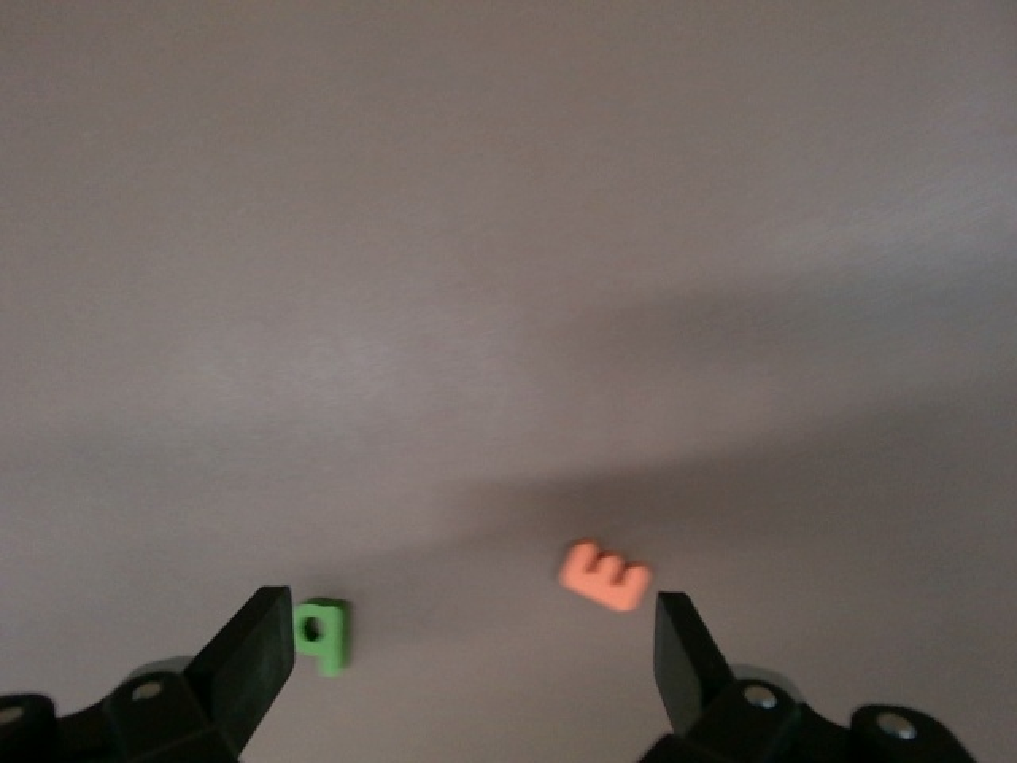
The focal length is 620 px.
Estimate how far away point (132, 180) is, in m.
0.275
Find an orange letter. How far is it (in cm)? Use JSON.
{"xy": [604, 574], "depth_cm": 25.8}
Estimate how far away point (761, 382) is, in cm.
25.4
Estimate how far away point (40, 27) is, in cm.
27.5
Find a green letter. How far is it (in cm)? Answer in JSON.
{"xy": [323, 635], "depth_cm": 27.6}
